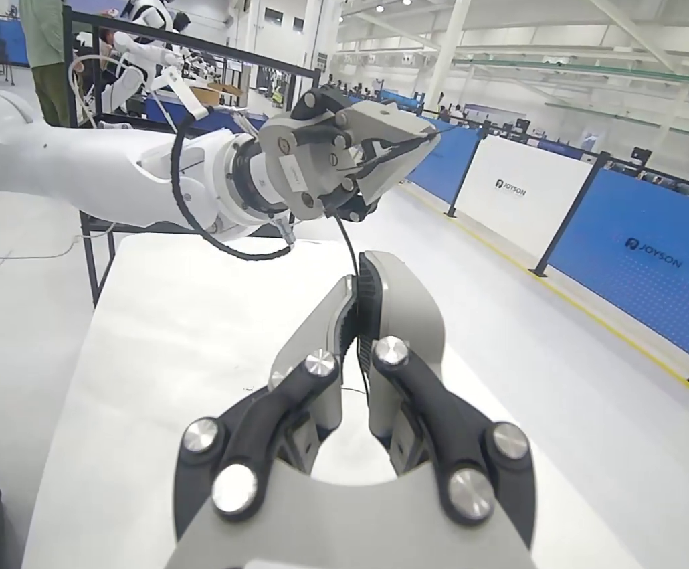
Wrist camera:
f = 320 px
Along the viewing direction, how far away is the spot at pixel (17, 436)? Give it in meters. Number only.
0.92
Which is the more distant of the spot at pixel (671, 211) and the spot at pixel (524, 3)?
spot at pixel (524, 3)
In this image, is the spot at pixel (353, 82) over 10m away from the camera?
Nope.
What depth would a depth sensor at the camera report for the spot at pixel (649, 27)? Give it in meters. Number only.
3.81
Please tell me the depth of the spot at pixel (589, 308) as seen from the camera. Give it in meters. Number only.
2.80
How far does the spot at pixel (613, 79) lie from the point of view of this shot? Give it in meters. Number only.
4.24
